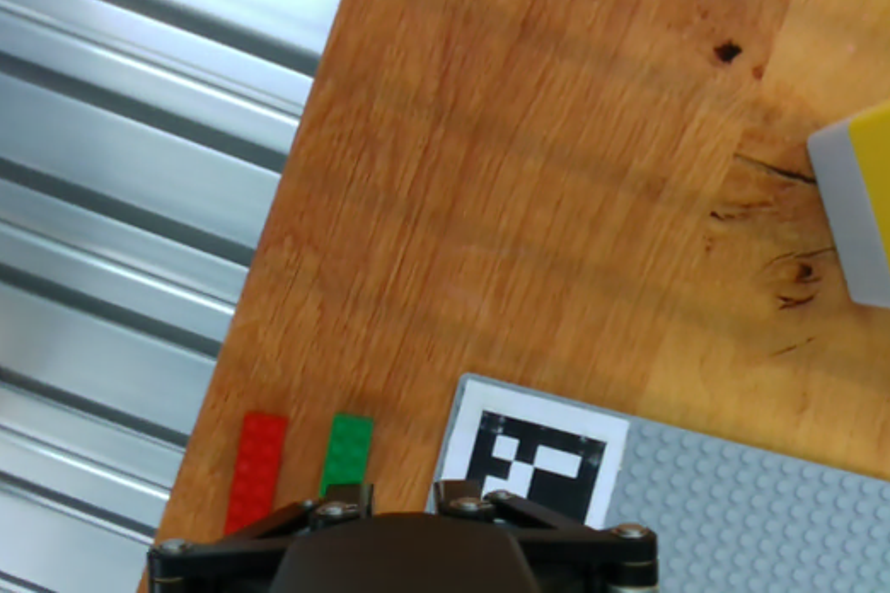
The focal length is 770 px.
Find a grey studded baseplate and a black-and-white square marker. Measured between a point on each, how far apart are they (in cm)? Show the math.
Grey studded baseplate: pixel (778, 523), depth: about 30.3 cm
Black-and-white square marker: pixel (534, 447), depth: about 30.3 cm
Difference across the image: about 10.0 cm
Depth difference = 30.3 - 30.3 = 0.0 cm
Total distance = sqrt(difference across the image^2 + depth difference^2) = sqrt(10.0^2 + 0.0^2) = 10.0 cm
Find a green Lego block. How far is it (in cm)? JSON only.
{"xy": [353, 428], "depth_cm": 30.0}
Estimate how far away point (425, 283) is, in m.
0.305
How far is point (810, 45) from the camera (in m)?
0.296
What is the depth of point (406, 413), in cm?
30.8
